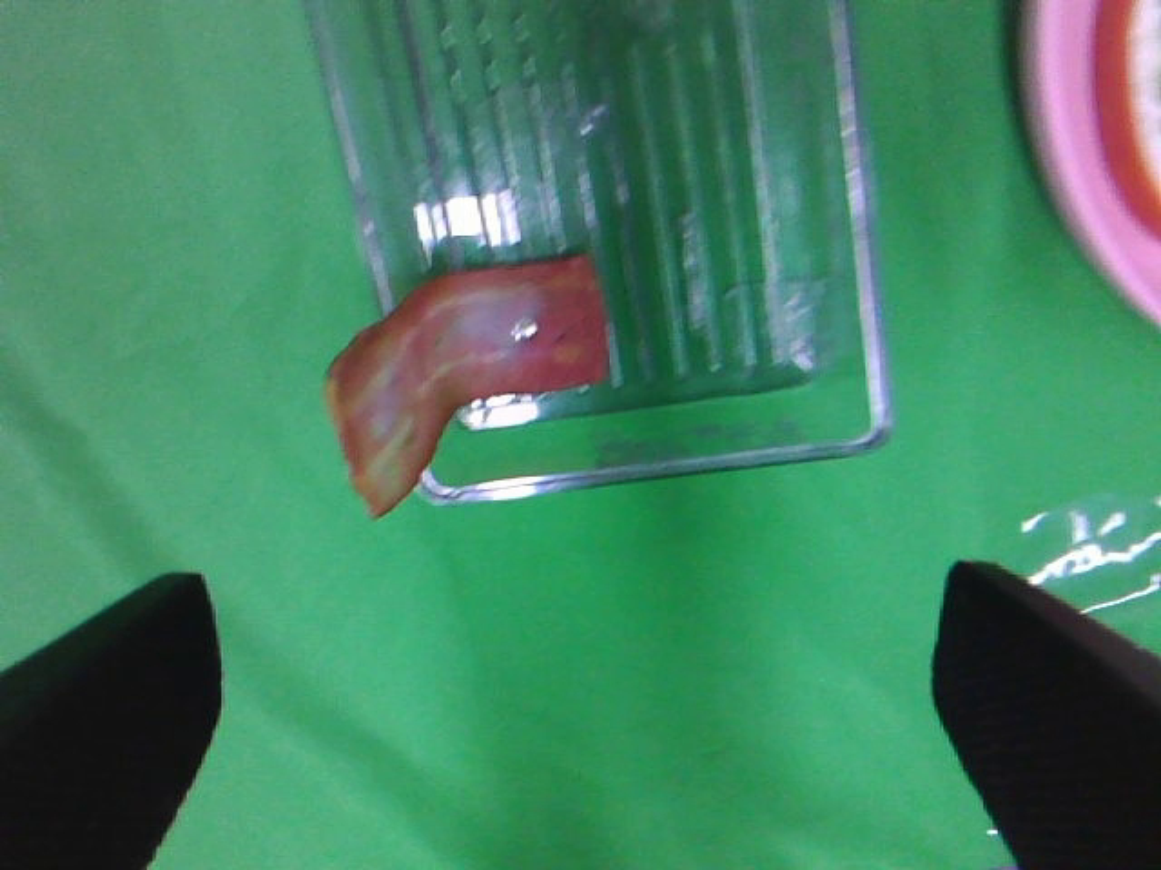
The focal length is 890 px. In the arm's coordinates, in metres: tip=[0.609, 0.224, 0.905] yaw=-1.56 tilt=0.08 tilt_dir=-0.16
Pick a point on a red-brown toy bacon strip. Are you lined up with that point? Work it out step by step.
Red-brown toy bacon strip: at (481, 334)
Where the gripper would land: (560, 350)
Gap right in the picture ≈ -0.025 m
Gap up in the picture ≈ 0.004 m
Picture right, in the arm's axes = (cos(yaw), sin(yaw)) = (cos(-1.56), sin(-1.56)) = (0.011, -1.000)
Picture up, in the arm's axes = (-sin(yaw), cos(yaw)) = (1.000, 0.011)
Move = gap right * picture right + gap up * picture up = -0.025 * (0.011, -1.000) + 0.004 * (1.000, 0.011) = (0.004, 0.025) m
New position = tip + move = (0.609, 0.224) + (0.004, 0.025) = (0.613, 0.249) m
Length of the move = sqrt(0.004^2 + 0.025^2) = 0.025 m
Lined up (within 0.02 m)? 0.025 >= 0.02, so no
